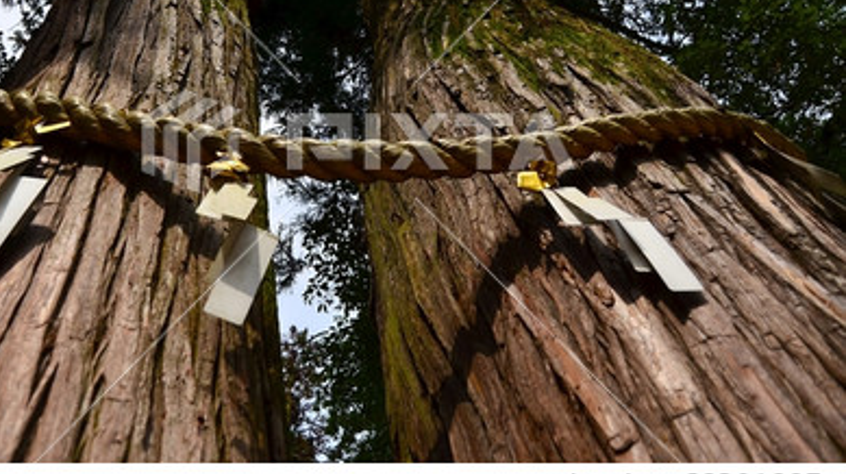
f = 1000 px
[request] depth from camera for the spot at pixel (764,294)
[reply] 2.117 meters
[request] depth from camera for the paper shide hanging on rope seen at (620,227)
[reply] 2.286 meters
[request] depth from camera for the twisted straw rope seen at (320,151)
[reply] 2.389 meters
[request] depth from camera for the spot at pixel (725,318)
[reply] 2.089 meters
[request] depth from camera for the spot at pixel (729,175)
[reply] 2.513 meters
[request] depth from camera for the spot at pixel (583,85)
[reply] 2.959 meters
